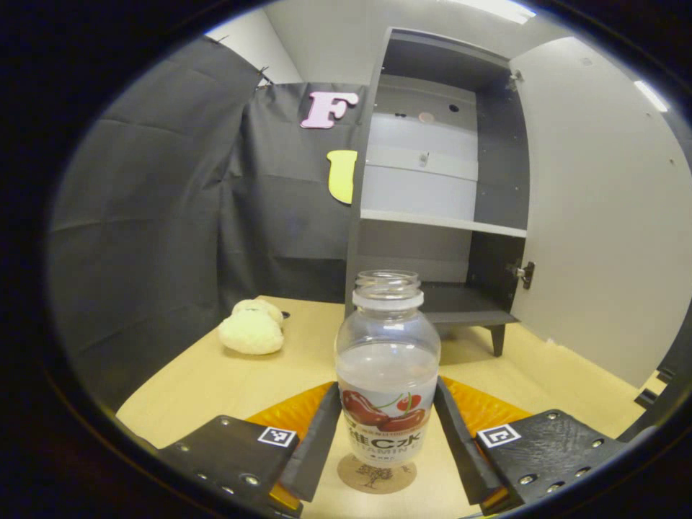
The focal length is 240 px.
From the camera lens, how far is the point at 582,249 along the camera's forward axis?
0.21 meters

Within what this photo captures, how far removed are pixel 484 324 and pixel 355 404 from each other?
38.1 centimetres

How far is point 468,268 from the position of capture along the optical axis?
60.5 cm

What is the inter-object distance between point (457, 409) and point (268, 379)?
0.39 metres

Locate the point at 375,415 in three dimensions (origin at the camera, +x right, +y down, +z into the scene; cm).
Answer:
(1.2, 9.9, 10.0)

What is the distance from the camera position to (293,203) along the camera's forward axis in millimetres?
910

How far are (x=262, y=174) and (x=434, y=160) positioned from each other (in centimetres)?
71.0

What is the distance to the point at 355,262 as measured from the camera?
1.257 ft

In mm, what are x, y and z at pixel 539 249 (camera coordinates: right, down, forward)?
(358, -24, 318)

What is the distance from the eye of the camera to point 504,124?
0.40m

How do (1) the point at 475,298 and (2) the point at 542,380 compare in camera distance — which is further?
(1) the point at 475,298

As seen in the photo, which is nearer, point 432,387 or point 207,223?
point 432,387

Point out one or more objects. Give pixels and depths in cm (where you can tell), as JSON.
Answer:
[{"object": "round coaster", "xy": [377, 476]}, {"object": "cabinet", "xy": [433, 187], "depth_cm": 59.7}]

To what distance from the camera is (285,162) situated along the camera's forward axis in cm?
94.3

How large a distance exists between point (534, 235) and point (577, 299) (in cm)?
17.6

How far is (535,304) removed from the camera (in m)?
0.32

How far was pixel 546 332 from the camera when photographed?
0.27 m

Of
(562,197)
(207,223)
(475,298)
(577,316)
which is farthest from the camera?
(207,223)
